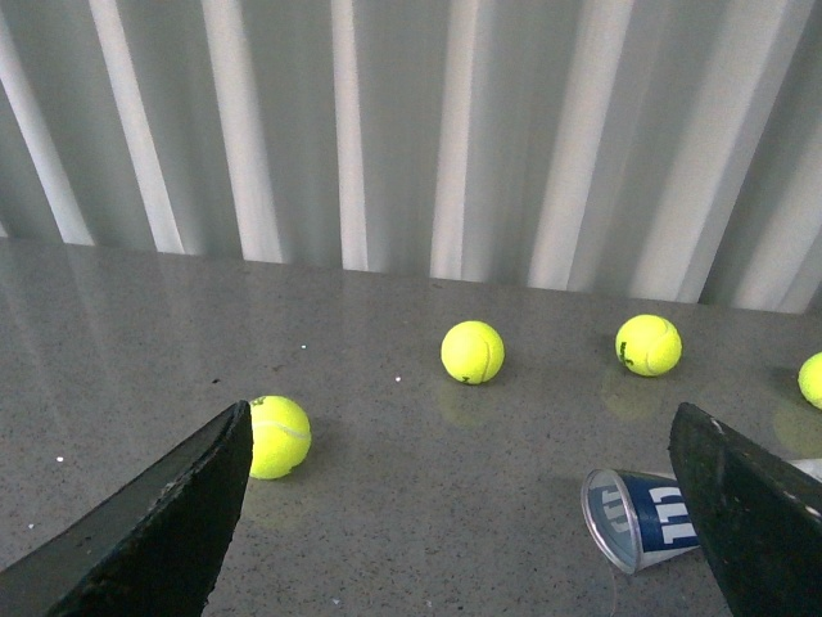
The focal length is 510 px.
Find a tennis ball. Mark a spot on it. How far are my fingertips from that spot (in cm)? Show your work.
Where the fingertips would meet: pixel (455, 424), depth ≈ 10.2 cm
Tennis ball: pixel (472, 352), depth ≈ 52.5 cm
Forward = object depth − fingertip depth = 52.5 − 10.2 = 42.3 cm
Right of the fingertips ≈ 5.4 cm
Down from the fingertips ≈ 1.6 cm
Total distance = √(forward² + right² + down²) = √(42.3² + 5.4² + 1.6²) = 42.7 cm
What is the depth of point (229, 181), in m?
0.745
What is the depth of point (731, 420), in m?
0.525
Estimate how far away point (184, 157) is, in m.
0.735
